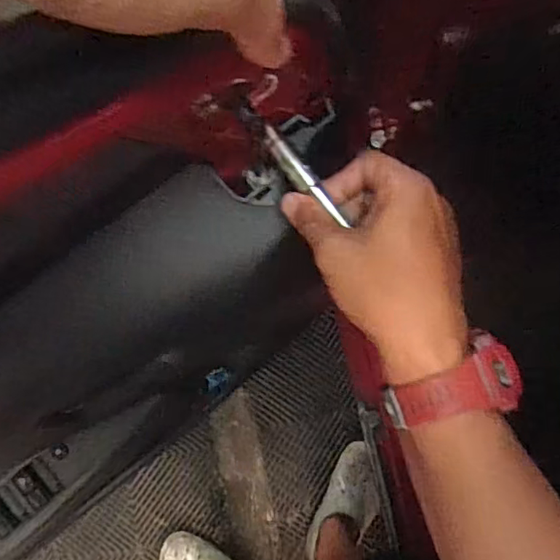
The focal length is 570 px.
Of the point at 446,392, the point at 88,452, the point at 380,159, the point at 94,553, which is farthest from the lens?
the point at 94,553

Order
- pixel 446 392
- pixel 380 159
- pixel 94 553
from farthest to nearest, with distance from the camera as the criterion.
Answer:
pixel 94 553 → pixel 380 159 → pixel 446 392

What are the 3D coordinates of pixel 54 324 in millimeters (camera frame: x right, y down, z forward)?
(-189, 37, 477)

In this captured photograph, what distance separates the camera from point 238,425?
1342mm

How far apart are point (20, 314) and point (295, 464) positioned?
0.977 m

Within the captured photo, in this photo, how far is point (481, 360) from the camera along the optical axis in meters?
0.301

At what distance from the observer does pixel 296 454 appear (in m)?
1.315

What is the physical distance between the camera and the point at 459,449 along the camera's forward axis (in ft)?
0.963

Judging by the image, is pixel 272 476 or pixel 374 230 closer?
pixel 374 230

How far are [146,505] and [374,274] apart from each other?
119.9cm

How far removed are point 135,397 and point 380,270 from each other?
335 millimetres

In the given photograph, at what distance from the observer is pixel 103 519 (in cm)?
131.8

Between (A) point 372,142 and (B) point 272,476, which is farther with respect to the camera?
(B) point 272,476

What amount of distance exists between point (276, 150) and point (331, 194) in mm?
46

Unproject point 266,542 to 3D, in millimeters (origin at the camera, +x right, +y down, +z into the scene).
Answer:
(-31, 600, 1302)

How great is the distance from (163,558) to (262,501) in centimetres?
25.0

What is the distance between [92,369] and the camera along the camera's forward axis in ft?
1.663

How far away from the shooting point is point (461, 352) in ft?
0.987

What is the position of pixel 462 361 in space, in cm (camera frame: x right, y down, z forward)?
(9.6, 4.3, 30.0)

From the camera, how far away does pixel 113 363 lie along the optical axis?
517 millimetres

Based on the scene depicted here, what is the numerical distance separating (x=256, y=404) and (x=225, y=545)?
0.328 m

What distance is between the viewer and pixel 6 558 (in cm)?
58.6

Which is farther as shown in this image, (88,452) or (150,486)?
(150,486)
